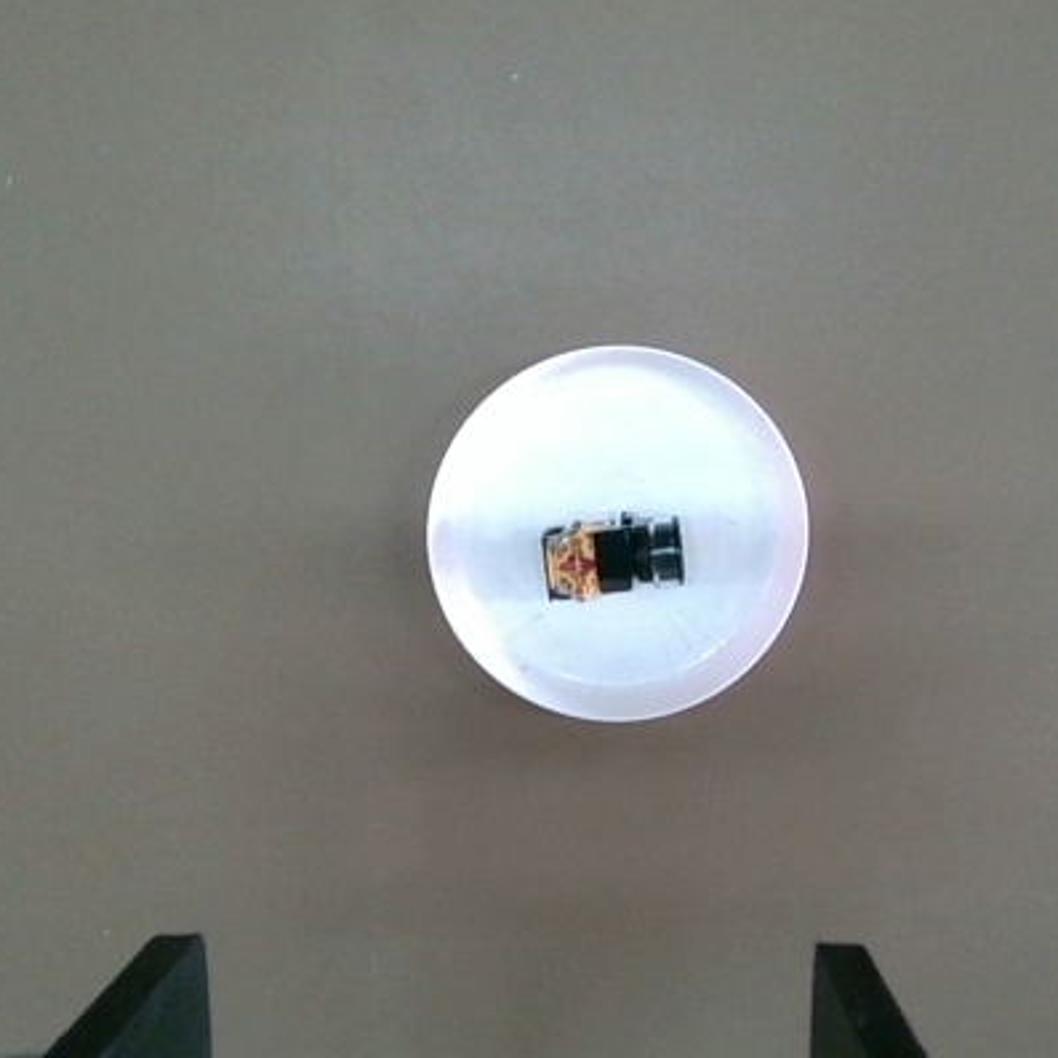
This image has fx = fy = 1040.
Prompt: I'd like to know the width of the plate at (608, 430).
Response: 7.3in

